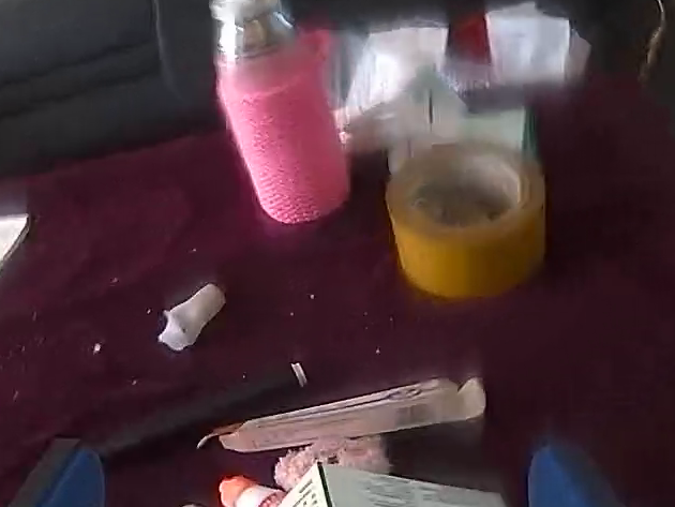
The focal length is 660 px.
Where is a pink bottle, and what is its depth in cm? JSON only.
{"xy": [288, 122], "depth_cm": 45.5}
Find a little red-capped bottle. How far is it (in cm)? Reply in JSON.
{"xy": [245, 502], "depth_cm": 31.4}
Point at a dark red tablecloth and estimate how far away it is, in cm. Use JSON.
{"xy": [613, 326], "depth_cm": 35.9}
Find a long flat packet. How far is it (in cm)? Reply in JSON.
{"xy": [346, 411], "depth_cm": 32.6}
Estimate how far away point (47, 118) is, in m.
1.401
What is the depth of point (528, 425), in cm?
32.8
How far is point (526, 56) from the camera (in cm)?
97.0
